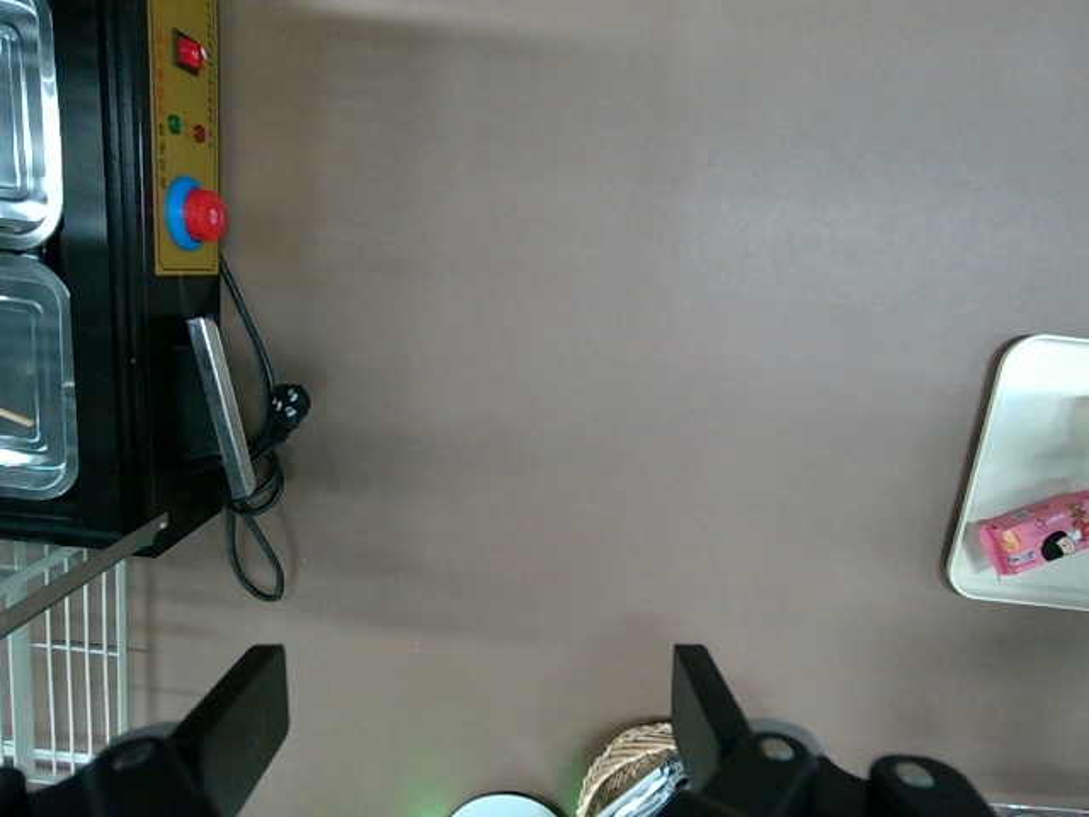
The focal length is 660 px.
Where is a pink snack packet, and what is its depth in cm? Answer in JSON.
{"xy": [1042, 531], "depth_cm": 57.9}
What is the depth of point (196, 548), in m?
0.66
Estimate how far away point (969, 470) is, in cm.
62.1
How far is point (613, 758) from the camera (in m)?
0.65
